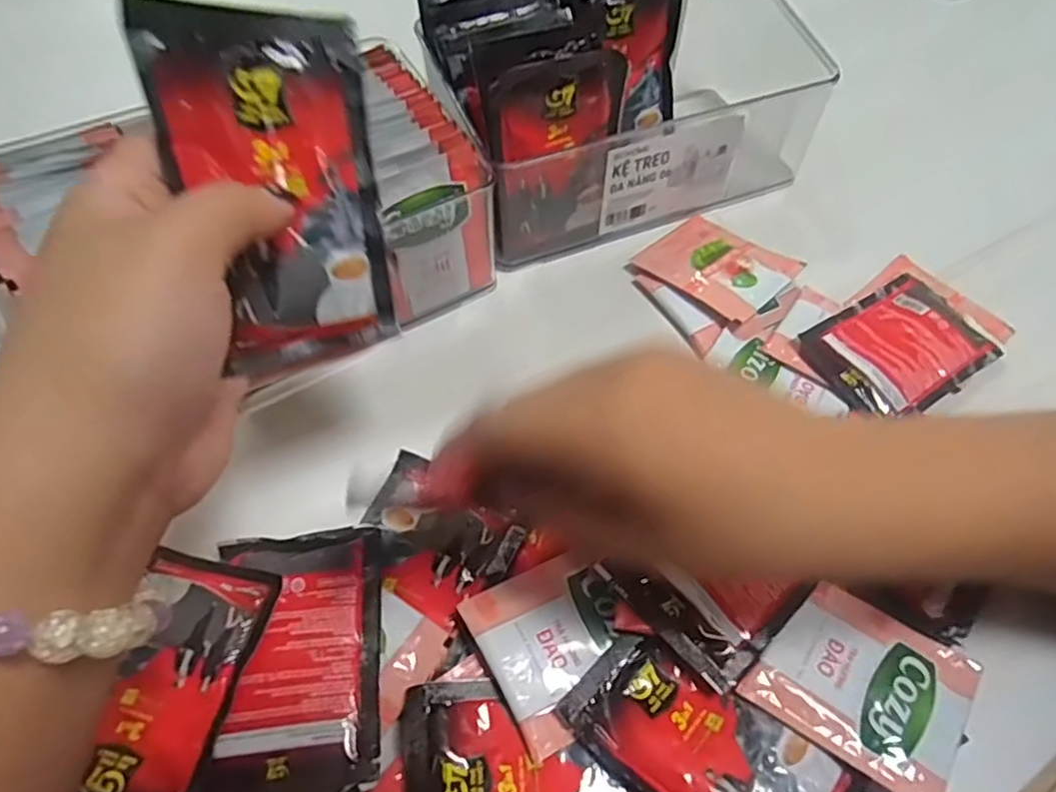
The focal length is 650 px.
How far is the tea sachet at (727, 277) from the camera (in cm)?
36.0
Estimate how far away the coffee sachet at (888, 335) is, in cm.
33.2
